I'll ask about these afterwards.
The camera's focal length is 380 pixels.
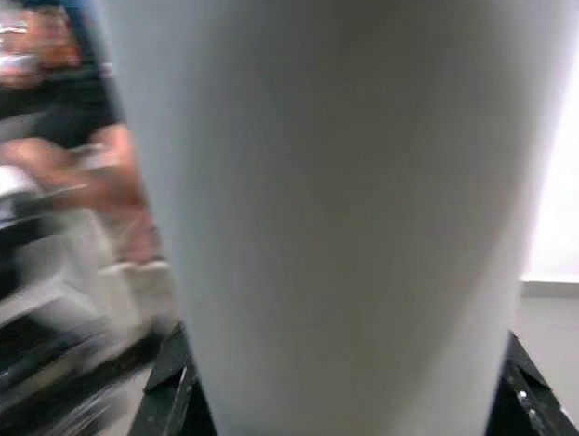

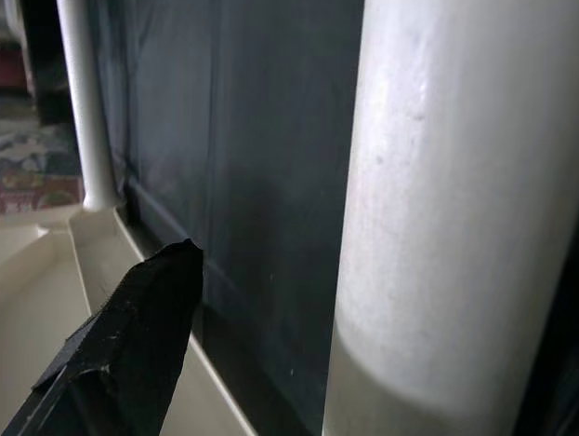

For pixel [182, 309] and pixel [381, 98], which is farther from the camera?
pixel [182, 309]

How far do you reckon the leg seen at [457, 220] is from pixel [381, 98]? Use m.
~0.023m

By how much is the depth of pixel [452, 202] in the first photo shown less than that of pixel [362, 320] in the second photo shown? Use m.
0.023m

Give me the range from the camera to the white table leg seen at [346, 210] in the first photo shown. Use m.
~0.046m

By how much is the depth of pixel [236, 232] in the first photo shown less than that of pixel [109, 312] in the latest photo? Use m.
0.021m

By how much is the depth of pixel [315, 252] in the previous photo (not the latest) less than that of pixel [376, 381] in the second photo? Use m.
0.021m

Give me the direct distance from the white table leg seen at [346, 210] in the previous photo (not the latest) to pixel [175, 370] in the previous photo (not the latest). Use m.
~0.042m

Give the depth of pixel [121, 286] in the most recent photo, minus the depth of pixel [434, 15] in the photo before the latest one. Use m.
0.038m

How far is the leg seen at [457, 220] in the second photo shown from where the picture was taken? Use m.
~0.057m

